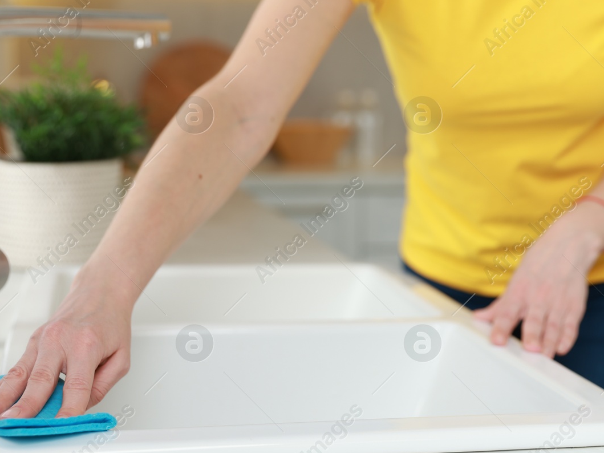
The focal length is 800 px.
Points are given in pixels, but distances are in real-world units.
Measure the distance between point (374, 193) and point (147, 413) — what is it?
1.85 metres

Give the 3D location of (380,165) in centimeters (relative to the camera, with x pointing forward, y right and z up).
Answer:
(287, 28, 22)

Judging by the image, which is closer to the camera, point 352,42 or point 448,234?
point 448,234

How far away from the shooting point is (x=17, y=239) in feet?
3.55

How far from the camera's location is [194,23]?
9.87 feet

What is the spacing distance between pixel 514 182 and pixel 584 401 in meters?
0.45

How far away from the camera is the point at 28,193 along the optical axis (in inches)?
42.4

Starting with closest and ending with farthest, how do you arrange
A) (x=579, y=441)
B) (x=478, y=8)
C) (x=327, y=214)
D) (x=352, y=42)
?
(x=579, y=441) → (x=478, y=8) → (x=327, y=214) → (x=352, y=42)

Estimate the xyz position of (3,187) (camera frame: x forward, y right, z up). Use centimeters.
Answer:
(109, -40, 5)

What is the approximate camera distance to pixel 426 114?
3.24ft

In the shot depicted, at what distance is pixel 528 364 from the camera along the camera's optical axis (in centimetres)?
66

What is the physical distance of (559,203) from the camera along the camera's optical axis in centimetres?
100

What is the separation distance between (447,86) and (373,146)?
7.03 feet

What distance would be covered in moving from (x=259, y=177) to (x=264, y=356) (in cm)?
181

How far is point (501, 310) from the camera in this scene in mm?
755

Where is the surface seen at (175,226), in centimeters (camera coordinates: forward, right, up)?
(71, -11, 0)

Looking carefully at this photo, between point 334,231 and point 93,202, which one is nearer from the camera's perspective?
point 93,202

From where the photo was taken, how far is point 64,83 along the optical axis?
3.96ft

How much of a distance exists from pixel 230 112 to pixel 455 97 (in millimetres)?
295

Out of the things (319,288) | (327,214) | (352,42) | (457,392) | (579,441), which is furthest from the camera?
(352,42)

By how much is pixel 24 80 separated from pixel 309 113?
1083 millimetres

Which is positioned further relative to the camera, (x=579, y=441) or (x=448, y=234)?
(x=448, y=234)

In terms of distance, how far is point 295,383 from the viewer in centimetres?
78
